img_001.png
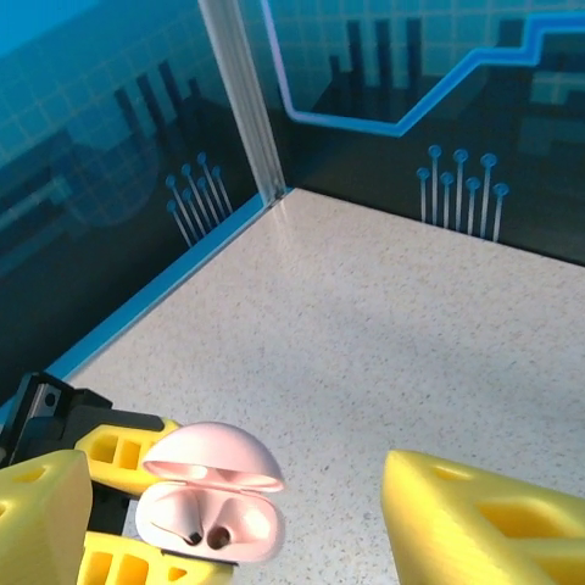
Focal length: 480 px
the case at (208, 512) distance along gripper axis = 39 mm.
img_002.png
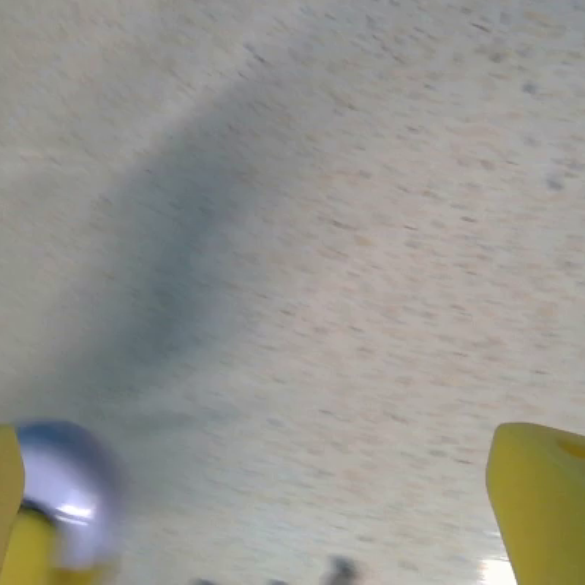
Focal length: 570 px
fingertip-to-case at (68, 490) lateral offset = 54 mm to the left.
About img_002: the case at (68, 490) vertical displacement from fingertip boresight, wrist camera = 70 mm down.
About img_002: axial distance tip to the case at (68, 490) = 51 mm.
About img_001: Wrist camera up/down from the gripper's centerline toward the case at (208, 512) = Down.
